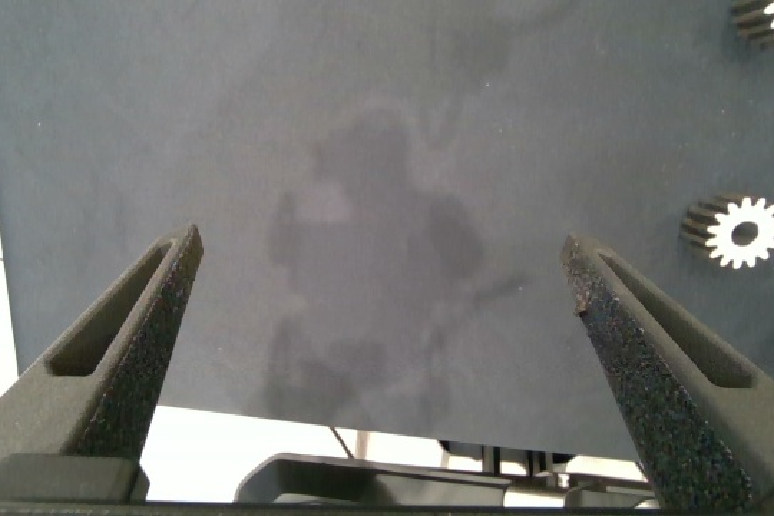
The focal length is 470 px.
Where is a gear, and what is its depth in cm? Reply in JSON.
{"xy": [730, 224], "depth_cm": 27.0}
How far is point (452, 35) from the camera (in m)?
0.276
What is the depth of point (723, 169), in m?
0.287
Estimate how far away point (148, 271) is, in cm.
10.5
